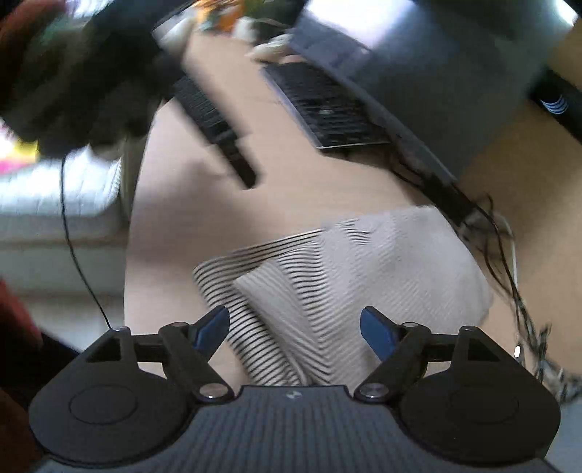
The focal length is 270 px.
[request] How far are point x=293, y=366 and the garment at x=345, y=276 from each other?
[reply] 8.8 centimetres
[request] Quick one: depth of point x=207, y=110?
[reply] 14.7 centimetres
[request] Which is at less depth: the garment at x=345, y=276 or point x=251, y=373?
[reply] point x=251, y=373
